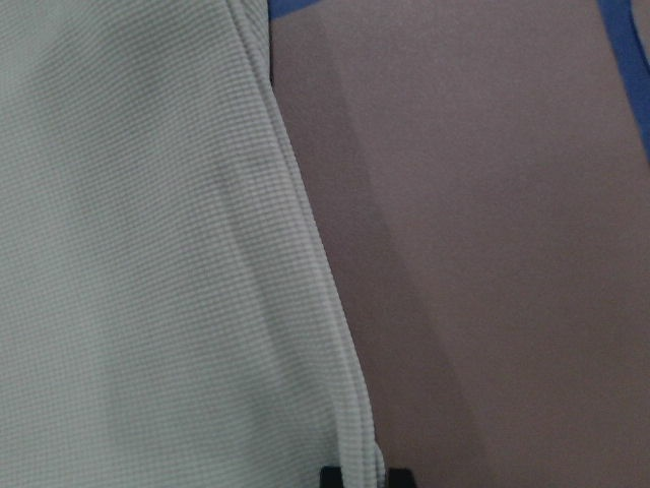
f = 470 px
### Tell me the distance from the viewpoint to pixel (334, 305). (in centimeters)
~14.5 cm

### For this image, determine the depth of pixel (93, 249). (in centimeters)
~17.0 cm

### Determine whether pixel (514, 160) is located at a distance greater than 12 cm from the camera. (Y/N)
Y

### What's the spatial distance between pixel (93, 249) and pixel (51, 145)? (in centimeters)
~4.1 cm

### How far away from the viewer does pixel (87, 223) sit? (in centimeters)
~17.0 cm

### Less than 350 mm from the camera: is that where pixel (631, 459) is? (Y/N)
Y

